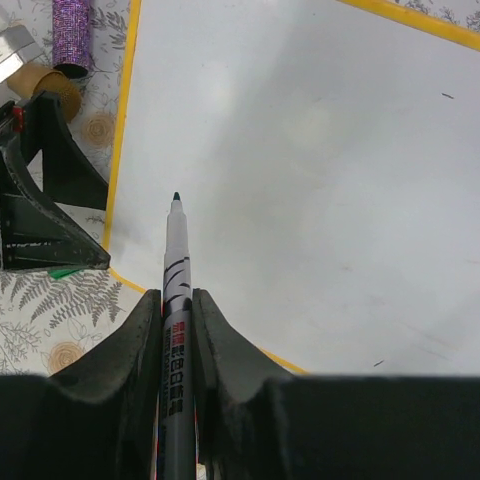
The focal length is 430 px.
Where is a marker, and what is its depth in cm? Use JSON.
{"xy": [176, 412], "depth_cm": 10.2}
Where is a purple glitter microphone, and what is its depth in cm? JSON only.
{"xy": [70, 47], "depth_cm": 42.3}
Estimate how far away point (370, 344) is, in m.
0.325
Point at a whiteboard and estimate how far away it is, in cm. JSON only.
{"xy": [376, 159], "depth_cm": 24.1}
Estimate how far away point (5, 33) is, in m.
0.276
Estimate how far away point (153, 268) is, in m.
0.378
